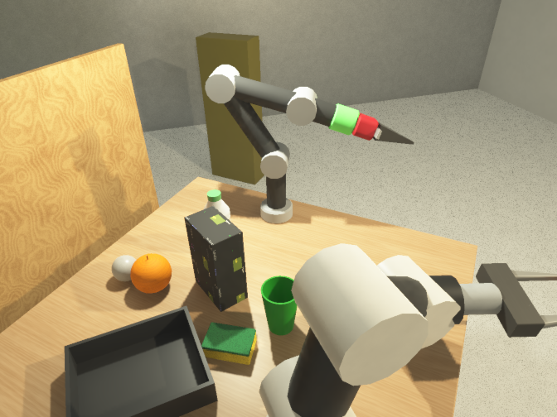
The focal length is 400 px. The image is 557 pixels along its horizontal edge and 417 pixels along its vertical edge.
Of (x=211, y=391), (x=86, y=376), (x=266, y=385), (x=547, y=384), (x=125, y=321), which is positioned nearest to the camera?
(x=266, y=385)

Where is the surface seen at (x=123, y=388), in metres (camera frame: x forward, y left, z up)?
(0.656, 0.257, -0.298)

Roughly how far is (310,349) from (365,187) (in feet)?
7.994

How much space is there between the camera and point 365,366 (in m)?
0.406

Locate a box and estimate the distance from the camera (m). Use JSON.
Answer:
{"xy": [217, 256], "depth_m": 0.717}

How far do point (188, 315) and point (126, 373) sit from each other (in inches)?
5.48

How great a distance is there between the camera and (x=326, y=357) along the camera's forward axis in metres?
0.436

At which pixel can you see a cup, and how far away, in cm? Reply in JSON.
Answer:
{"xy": [279, 311], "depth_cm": 69.9}

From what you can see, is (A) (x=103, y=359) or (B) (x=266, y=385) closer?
(B) (x=266, y=385)

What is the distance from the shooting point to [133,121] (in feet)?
3.978

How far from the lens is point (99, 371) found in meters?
0.681

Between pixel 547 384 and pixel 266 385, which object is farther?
pixel 547 384

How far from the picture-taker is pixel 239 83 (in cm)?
85.9

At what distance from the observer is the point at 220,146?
2804 millimetres

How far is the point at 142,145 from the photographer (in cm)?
127.6

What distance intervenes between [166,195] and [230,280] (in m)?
2.120

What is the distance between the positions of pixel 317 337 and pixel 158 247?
623mm

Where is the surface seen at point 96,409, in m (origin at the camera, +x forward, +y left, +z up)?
(0.627, 0.289, -0.319)

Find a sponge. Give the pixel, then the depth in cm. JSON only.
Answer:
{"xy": [230, 342], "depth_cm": 69.8}

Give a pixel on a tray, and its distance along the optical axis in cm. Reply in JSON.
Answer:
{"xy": [139, 371], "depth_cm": 68.3}

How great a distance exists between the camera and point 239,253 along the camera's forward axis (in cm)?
74.8
